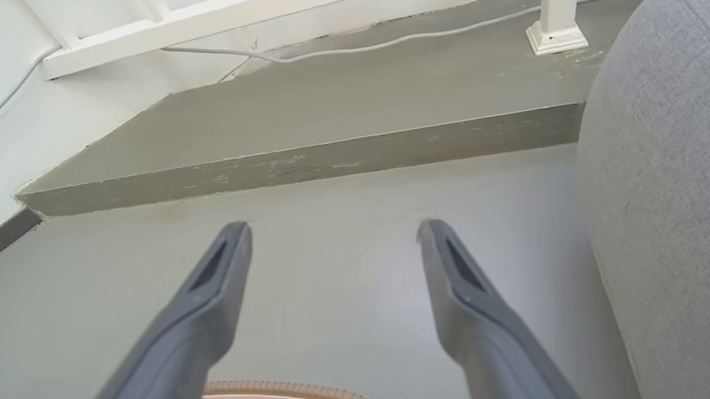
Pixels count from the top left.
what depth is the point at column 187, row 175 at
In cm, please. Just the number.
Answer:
71.0
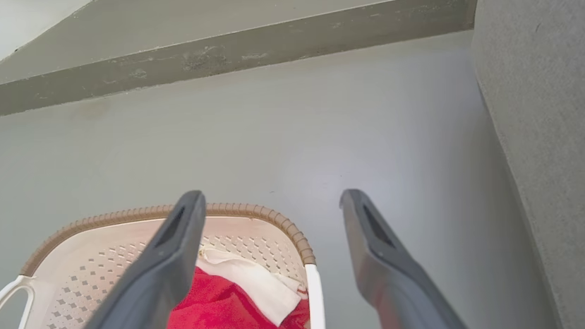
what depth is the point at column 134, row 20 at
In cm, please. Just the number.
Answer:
65.2
